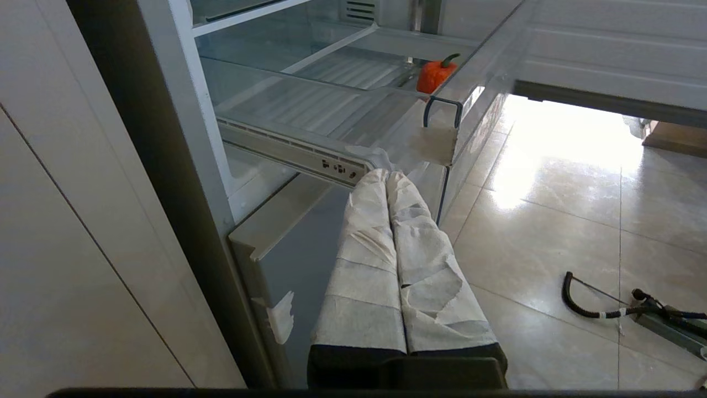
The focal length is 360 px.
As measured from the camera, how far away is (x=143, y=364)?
419 millimetres

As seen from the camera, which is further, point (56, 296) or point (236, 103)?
point (236, 103)

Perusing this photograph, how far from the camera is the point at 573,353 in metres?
1.04

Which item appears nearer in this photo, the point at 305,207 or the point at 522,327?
the point at 305,207

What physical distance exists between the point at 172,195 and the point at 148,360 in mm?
199

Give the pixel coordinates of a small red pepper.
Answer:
[436,74]

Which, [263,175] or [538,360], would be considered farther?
[538,360]

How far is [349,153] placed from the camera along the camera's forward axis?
14.50 inches

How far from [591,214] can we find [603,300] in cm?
38.3

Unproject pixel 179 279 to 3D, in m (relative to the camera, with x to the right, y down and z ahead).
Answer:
(-0.206, 0.091, 0.426)

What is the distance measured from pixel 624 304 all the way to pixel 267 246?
1233 mm

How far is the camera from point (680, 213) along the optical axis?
4.502ft

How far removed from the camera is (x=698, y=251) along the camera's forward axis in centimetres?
125.6

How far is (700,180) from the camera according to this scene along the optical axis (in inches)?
58.41

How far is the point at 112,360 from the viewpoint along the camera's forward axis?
0.38 meters

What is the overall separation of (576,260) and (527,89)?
33.89 inches

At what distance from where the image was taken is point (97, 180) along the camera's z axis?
0.31 m

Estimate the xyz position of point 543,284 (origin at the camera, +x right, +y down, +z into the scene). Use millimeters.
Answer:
(640, 276, 1196)
